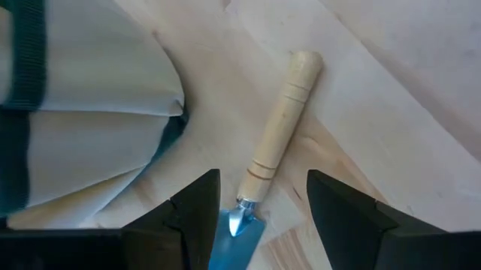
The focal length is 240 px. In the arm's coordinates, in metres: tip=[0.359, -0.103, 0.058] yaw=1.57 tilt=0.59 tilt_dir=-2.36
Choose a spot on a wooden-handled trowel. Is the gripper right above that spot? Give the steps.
Wooden-handled trowel: pixel (279, 127)
Where the gripper would land: (290, 171)
Offset right in the image ≈ -0.002 m
Offset up in the image ≈ 0.026 m
Image right, in the arm's axes = (cos(yaw), sin(yaw)) = (cos(1.57), sin(1.57)) = (0.001, 1.000)
Image up, in the arm's axes = (-sin(yaw), cos(yaw)) = (-1.000, 0.001)
Move = offset right * image right + offset up * image up = -0.002 * (0.001, 1.000) + 0.026 * (-1.000, 0.001) = (-0.026, -0.002) m
New position = tip + move = (0.359, -0.103) + (-0.026, -0.002) = (0.333, -0.105) m
Distance to move = sqrt((-0.026)^2 + (-0.002)^2) = 0.026 m
Lined up (within 0.02 m)? 0.026 >= 0.02, so no
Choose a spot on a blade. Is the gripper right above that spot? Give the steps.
Blade: pixel (239, 228)
Where the gripper would land: (290, 171)
Offset right in the image ≈ -0.031 m
Offset up in the image ≈ -0.036 m
Image right, in the arm's axes = (cos(yaw), sin(yaw)) = (cos(1.57), sin(1.57)) = (0.001, 1.000)
Image up, in the arm's axes = (-sin(yaw), cos(yaw)) = (-1.000, 0.001)
Move = offset right * image right + offset up * image up = -0.031 * (0.001, 1.000) + (-0.036) * (-1.000, 0.001) = (0.036, -0.031) m
New position = tip + move = (0.359, -0.103) + (0.036, -0.031) = (0.395, -0.134) m
Distance to move = sqrt(0.036^2 + (-0.031)^2) = 0.048 m
Lined up (within 0.02 m)? 0.048 >= 0.02, so no
